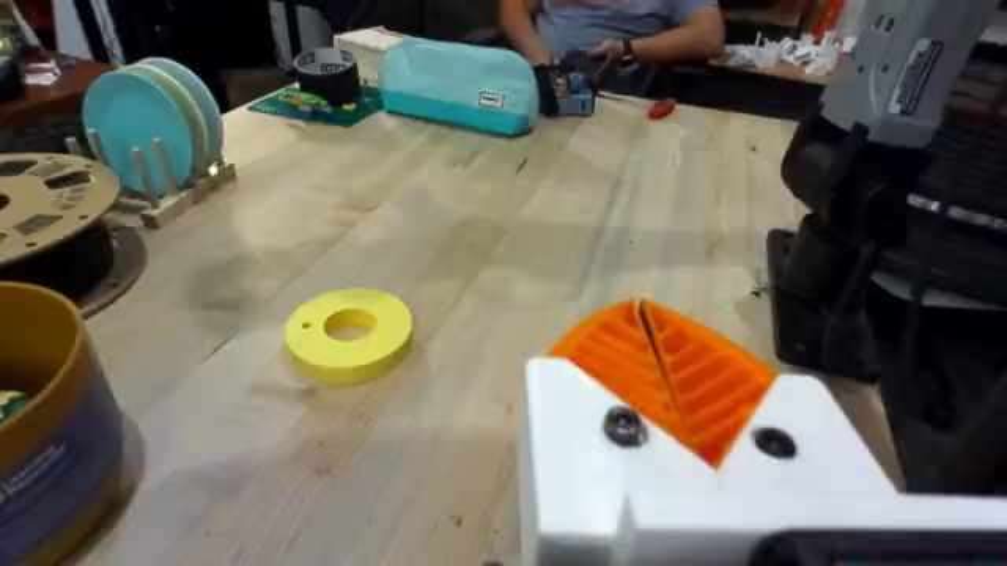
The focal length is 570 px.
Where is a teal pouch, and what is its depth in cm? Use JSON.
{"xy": [463, 85], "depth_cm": 76.2}
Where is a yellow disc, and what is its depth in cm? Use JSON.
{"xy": [337, 359], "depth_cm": 38.4}
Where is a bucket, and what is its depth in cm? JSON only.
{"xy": [60, 437], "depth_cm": 24.9}
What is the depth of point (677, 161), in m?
0.729
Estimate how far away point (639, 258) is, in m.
0.536
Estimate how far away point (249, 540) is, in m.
0.295
